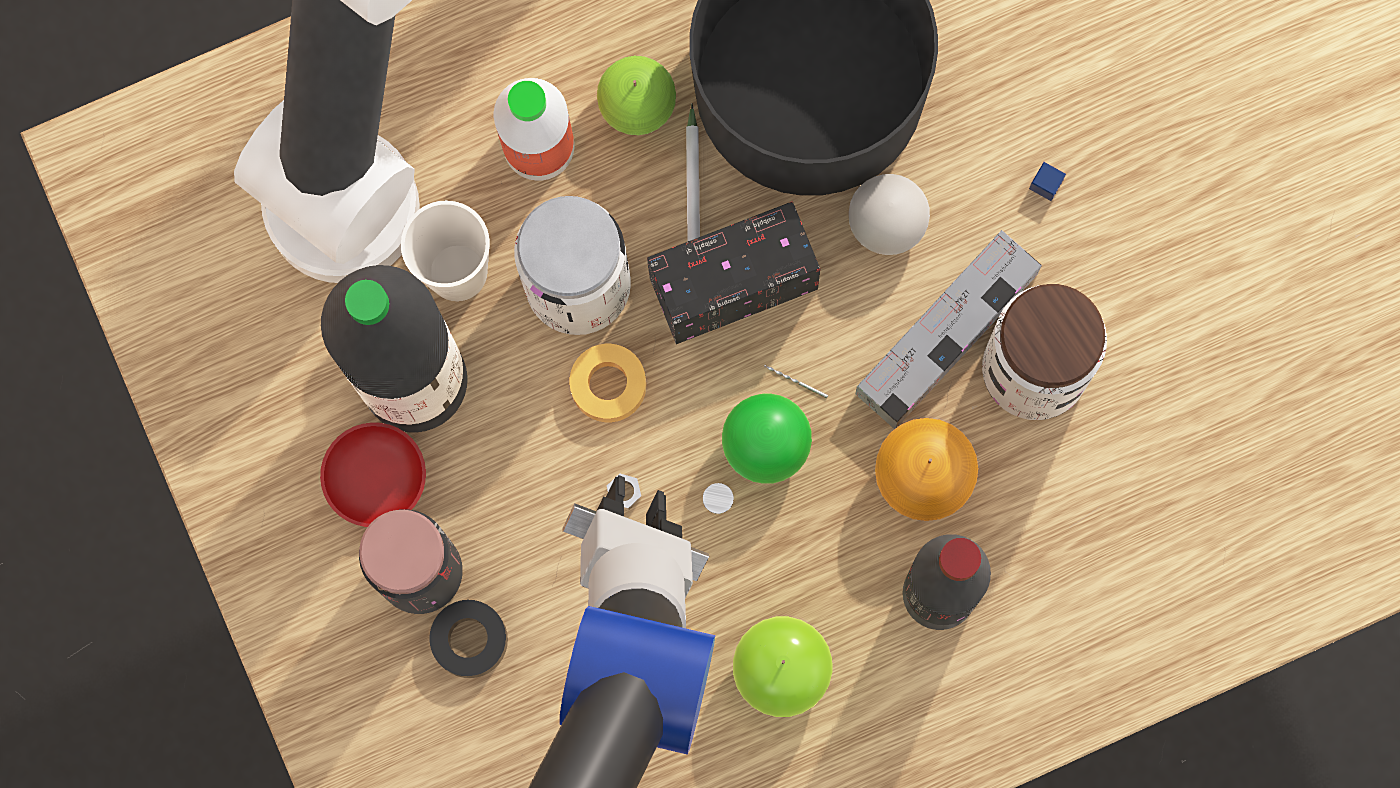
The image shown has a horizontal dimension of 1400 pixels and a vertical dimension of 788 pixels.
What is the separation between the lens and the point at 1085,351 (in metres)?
2.214

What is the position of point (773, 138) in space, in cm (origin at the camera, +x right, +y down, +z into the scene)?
(6.2, -21.4, 239.2)

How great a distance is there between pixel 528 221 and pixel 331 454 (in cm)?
26.7

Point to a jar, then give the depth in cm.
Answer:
(573, 265), 223.4 cm

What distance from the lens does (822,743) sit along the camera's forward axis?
2304mm

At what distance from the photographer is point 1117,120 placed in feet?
7.857

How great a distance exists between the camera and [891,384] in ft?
7.611

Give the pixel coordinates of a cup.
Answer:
(447, 249)

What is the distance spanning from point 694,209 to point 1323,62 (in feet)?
1.784

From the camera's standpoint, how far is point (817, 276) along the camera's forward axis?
2.320 meters

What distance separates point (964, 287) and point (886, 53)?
0.220 meters

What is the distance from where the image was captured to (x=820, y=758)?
2302 mm

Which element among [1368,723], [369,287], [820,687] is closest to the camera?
[369,287]

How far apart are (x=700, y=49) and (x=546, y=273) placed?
0.892 ft

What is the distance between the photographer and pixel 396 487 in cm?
234.3

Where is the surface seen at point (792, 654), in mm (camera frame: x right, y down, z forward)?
(73, 205, 2245)

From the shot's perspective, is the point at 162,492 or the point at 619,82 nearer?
the point at 619,82

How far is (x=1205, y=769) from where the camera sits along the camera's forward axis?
10.289 feet

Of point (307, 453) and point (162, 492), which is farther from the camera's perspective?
point (162, 492)
